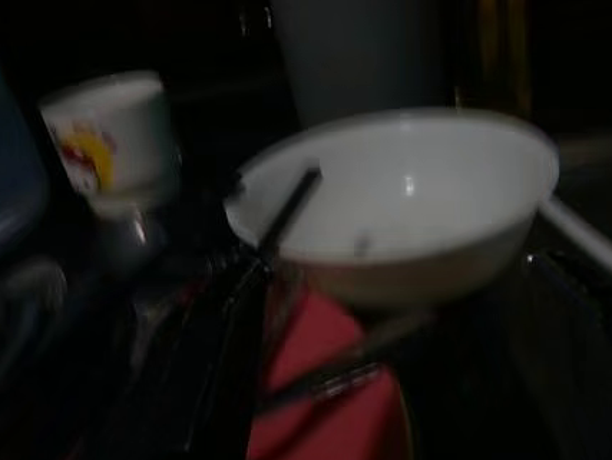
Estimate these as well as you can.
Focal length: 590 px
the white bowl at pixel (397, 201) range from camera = 34.6 cm.
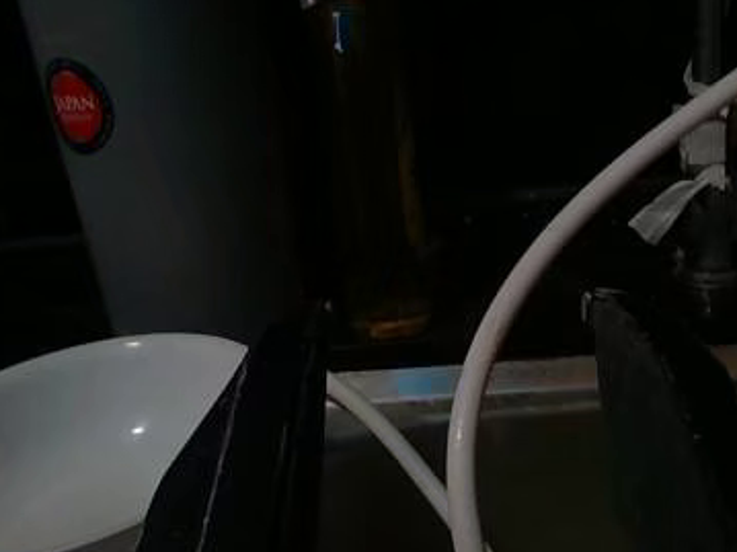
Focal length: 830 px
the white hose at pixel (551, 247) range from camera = 37.1 cm.
